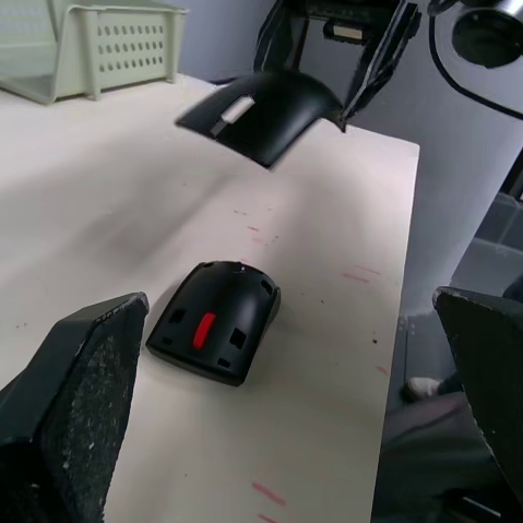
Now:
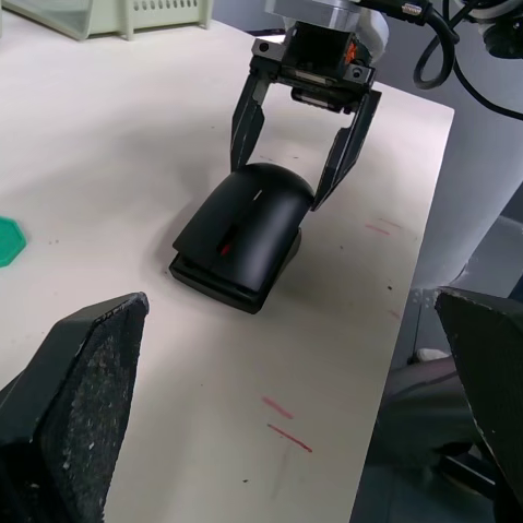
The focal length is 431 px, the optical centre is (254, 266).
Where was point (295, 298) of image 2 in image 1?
[279, 363]
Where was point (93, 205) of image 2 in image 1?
[63, 280]
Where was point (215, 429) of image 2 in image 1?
out of view
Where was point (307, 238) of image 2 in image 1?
[286, 296]
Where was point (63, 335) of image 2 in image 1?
on the gripper
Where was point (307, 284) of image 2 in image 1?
[290, 345]
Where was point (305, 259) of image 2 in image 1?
[286, 317]
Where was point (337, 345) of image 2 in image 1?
[327, 411]
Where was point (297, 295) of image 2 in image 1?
[281, 359]
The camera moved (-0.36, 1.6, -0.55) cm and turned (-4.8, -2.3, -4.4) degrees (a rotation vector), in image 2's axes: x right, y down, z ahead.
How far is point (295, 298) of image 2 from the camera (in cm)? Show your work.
Match in image 1: (279, 363)
Lens distortion: small
Without the rotation = (279, 363) rotated by (4.8, 2.3, 4.4) degrees = (290, 328)
Parallax in y = 328 - 298 = 30 px
Pixels from centre = 328 - 266 = 62 px
Depth = (focal length · move down - pixels from centre · move ahead) / parallax = (431 · 1.6 - 62 · (-0.55)) / 30 = (689.6 - (-34.1)) / 30 = 723.7 / 30 = 24.1 cm
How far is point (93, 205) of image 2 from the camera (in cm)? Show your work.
Match in image 1: (63, 280)
Lens distortion: small
Without the rotation = (63, 280) rotated by (4.8, 2.3, 4.4) degrees = (84, 230)
Parallax in y = 230 - 205 = 25 px
Pixels from centre = 230 - 266 = -36 px
Depth = (focal length · move down - pixels from centre · move ahead) / parallax = (431 · 1.6 - (-36) · (-0.55)) / 25 = (689.6 - 19.8) / 25 = 669.8 / 25 = 26.8 cm
